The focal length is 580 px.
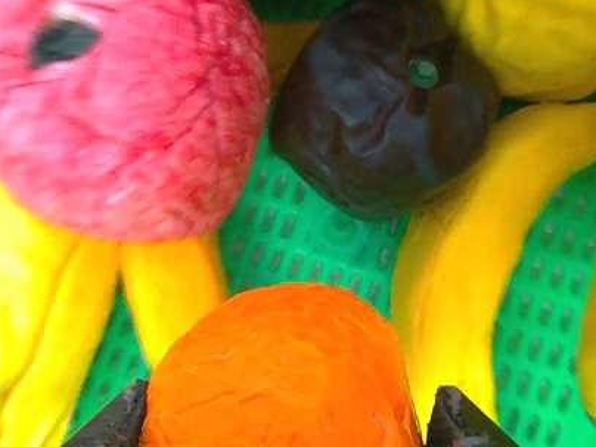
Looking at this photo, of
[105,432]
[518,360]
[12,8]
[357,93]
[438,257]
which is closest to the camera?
[105,432]

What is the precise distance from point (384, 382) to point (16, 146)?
7.5cm

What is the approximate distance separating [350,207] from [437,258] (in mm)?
27

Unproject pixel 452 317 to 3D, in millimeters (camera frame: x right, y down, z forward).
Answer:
(40, 25, 152)

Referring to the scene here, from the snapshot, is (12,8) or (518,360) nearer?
(12,8)

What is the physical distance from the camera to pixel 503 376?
0.18 meters

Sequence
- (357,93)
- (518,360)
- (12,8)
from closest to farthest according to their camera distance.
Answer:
(12,8) → (357,93) → (518,360)

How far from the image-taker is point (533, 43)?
142 millimetres

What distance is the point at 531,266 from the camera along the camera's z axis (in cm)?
18.2

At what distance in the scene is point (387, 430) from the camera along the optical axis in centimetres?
7.4

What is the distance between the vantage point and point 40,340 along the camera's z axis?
14.9cm

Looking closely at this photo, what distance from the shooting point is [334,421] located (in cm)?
7.2

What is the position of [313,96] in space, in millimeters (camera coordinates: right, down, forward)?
(4, -30, 137)

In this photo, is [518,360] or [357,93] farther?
[518,360]

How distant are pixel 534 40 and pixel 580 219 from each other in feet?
0.22

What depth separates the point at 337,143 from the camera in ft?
0.45

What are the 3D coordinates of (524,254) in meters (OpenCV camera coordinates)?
(0.071, 0.010, 0.182)

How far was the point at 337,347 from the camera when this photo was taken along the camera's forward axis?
8.0cm

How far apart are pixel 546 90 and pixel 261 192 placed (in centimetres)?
8.8

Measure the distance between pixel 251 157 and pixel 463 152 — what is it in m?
0.05

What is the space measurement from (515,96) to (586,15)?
0.04m

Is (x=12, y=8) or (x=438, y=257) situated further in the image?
(x=438, y=257)

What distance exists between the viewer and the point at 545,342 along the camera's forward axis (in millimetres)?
180
